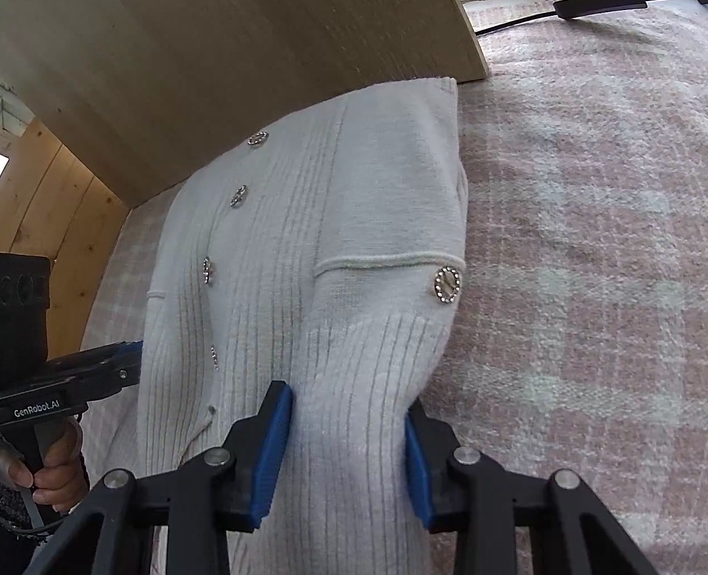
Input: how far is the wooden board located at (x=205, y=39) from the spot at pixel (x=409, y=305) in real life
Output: 22.3 cm
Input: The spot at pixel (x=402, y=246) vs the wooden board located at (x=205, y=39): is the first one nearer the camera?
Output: yep
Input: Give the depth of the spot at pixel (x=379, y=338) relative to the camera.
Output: 10.5 cm
